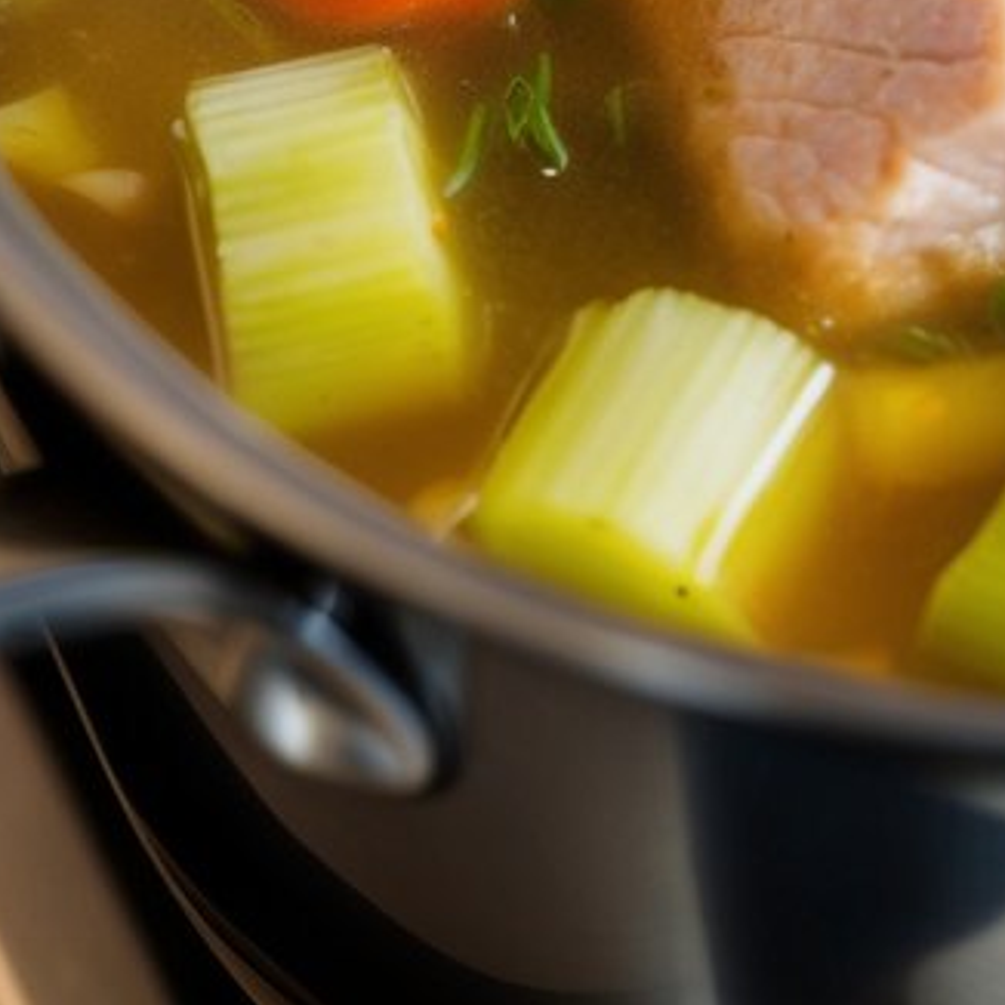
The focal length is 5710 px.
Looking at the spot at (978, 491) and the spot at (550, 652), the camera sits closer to the spot at (550, 652).
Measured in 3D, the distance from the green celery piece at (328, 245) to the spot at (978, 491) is 49 millimeters.
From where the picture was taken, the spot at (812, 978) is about 341 millimeters away.
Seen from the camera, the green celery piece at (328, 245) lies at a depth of 400 millimeters.
